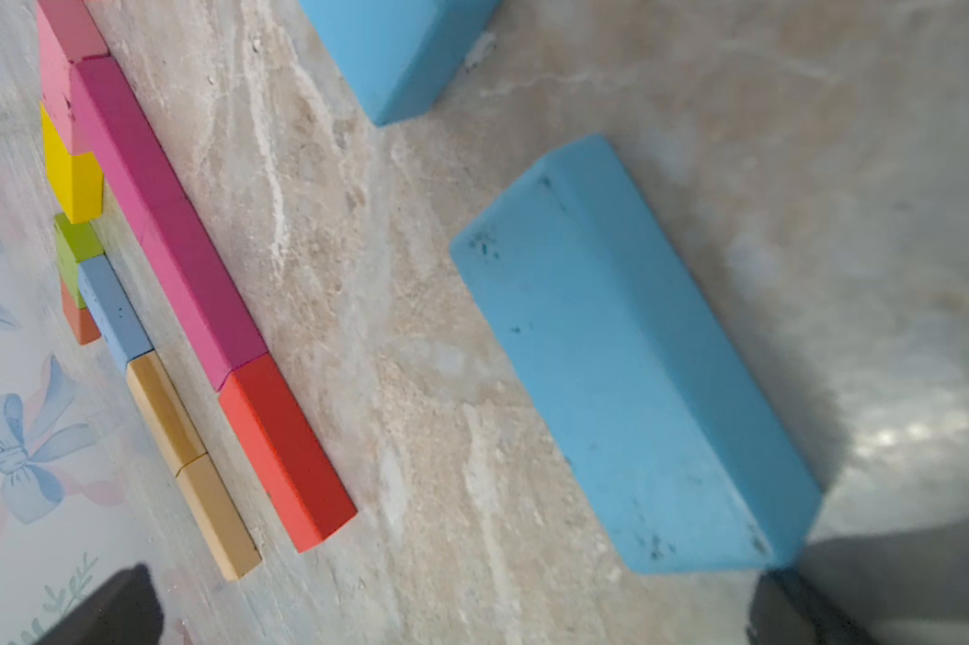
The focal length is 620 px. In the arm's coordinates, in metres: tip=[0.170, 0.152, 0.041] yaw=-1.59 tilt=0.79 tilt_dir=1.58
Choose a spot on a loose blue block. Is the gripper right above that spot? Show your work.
Loose blue block: at (625, 361)
Going straight down, the gripper lands at: (604, 475)
Error right in the picture ~ 0.008 m
Error up in the picture ~ 0.036 m
Picture right, in the arm's axes = (cos(yaw), sin(yaw)) = (cos(-1.59), sin(-1.59)) = (-0.019, -1.000)
Picture up, in the arm's axes = (-sin(yaw), cos(yaw)) = (1.000, -0.019)
Move = error right * picture right + error up * picture up = 0.008 * (-0.019, -1.000) + 0.036 * (1.000, -0.019) = (0.036, -0.009) m
Target = tip + move = (0.170, 0.152) + (0.036, -0.009) = (0.206, 0.143) m
Length of the move = sqrt(0.036**2 + (-0.009)**2) = 0.037 m
Lined up (within 0.02 m)? 0.037 >= 0.02, so no
